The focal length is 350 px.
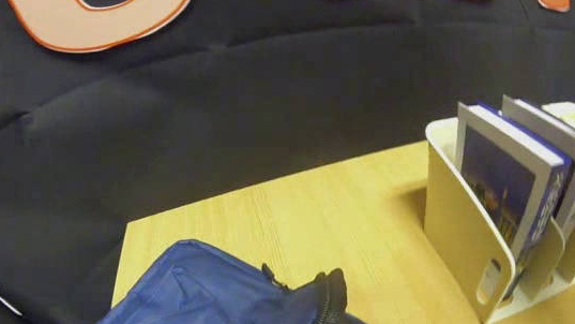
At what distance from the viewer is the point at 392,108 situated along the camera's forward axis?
646 mm

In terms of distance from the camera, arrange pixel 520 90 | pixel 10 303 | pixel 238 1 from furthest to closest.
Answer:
pixel 520 90, pixel 10 303, pixel 238 1

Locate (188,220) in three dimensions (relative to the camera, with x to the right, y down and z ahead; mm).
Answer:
(-199, 131, 663)

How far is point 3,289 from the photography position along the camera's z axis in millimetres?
511

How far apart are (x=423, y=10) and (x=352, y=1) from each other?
0.439 ft

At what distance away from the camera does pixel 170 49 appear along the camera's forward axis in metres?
0.487

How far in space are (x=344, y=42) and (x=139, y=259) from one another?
1.898 ft

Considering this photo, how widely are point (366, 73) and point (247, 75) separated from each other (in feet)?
0.673

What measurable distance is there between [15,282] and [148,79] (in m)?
0.570

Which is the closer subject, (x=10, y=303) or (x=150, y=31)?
(x=150, y=31)

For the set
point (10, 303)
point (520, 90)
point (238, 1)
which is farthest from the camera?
point (520, 90)

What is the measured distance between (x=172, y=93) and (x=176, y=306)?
37.7 cm

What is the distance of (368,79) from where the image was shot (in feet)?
1.944

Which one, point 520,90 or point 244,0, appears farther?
point 520,90

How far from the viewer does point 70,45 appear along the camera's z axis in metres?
0.433

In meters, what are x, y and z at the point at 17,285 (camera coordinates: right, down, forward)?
(-0.595, 0.276, 0.535)

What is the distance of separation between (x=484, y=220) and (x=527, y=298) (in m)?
0.173

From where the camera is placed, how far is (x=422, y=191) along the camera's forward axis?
1.974ft

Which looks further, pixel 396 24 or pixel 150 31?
pixel 396 24

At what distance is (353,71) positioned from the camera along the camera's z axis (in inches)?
22.63

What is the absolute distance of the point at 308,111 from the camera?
24.28 inches

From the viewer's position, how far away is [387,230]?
54.2 cm

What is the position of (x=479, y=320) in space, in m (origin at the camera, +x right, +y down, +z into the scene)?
(0.270, 0.223, 0.367)
